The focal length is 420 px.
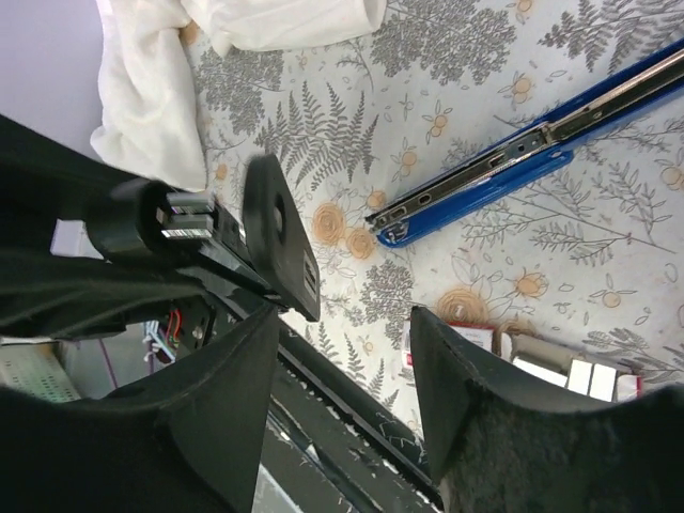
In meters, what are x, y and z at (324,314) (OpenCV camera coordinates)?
(-0.020, 0.050, 0.396)

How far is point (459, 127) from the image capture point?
30.7cm

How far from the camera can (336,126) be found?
0.377 m

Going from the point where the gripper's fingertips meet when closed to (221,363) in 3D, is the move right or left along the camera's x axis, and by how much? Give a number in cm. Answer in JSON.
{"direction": "left", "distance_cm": 2.6}

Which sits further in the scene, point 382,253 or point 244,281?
point 382,253

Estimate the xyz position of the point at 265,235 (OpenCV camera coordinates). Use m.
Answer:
(-0.025, -0.008, 0.129)

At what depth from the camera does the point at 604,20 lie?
0.815ft

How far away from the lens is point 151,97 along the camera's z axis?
526mm

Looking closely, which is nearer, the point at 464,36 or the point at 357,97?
the point at 464,36

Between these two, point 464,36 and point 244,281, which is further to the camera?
point 464,36

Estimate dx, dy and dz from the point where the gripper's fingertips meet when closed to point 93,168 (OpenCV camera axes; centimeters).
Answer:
(-9.2, -5.3, 0.3)

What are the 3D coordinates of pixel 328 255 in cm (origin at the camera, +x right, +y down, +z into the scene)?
(-1.6, -0.5, 39.0)

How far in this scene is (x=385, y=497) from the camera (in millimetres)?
361

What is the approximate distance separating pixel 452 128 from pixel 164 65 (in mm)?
372

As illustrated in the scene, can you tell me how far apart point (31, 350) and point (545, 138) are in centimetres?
92.3

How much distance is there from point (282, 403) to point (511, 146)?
329 mm

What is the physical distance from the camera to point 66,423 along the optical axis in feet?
0.137

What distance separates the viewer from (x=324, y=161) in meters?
0.388

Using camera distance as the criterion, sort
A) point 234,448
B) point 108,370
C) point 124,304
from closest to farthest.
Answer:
point 234,448 < point 124,304 < point 108,370

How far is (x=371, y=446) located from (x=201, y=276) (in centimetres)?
26.8

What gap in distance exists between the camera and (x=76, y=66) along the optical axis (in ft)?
2.038

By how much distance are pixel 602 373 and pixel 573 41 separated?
0.677ft

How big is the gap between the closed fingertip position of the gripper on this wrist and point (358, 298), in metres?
0.222

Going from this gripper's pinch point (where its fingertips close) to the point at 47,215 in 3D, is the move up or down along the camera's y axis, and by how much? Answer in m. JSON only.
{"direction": "up", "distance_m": 0.036}

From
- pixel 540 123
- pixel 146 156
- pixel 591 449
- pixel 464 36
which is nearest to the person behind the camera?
pixel 591 449

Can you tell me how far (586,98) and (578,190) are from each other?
0.055 metres

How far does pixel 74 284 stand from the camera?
0.149 metres
